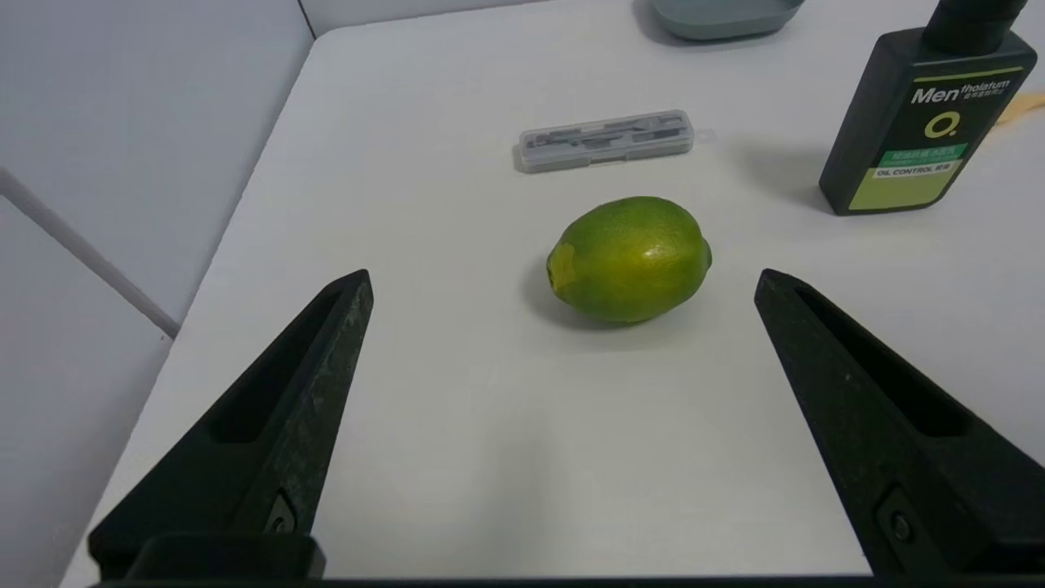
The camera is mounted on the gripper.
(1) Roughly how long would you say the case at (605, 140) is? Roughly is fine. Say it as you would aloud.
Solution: Thirteen centimetres
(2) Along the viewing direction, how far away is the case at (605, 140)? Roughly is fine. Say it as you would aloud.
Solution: Thirty-eight centimetres
